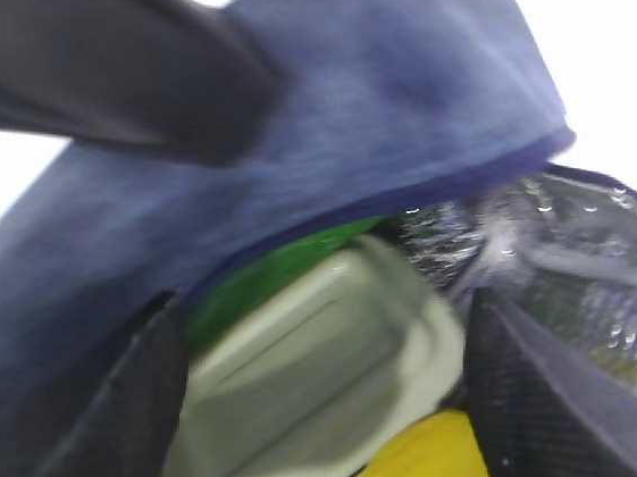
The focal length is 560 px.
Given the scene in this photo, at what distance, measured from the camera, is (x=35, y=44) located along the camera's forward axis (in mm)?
85

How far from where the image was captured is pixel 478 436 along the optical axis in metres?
0.114

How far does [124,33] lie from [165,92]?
0.012m

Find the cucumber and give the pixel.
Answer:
[268,273]

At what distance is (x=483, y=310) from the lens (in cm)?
10.8

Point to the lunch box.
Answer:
[312,381]

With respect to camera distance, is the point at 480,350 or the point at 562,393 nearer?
the point at 562,393

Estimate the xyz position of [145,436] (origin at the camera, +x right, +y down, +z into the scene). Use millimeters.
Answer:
(-30, 34, 100)

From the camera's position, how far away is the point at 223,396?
0.124 m

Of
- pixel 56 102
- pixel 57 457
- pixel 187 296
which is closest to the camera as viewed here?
pixel 57 457

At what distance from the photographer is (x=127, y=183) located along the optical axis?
11.7 centimetres

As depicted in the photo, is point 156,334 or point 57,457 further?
point 156,334

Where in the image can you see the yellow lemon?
[428,465]

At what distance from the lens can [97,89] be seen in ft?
0.304

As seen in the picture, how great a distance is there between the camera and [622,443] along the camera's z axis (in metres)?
0.067

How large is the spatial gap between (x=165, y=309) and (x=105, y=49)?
0.048 m

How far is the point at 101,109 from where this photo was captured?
9.5 cm

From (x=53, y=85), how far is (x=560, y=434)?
0.301 feet

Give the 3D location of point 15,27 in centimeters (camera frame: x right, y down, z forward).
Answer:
(-4.5, -3.1, 8.2)

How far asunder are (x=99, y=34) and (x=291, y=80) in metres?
0.042
